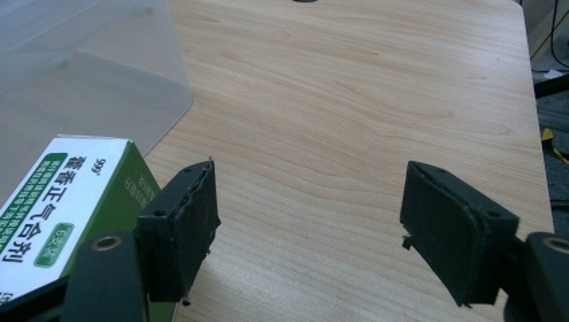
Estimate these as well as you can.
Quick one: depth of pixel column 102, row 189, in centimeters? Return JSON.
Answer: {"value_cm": 8.5}
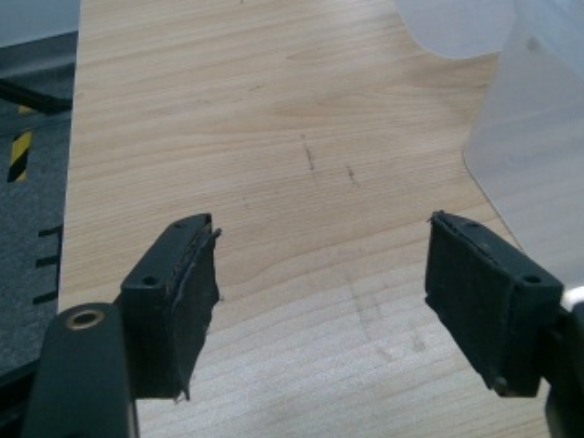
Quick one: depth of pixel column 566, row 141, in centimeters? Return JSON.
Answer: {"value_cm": 15.7}
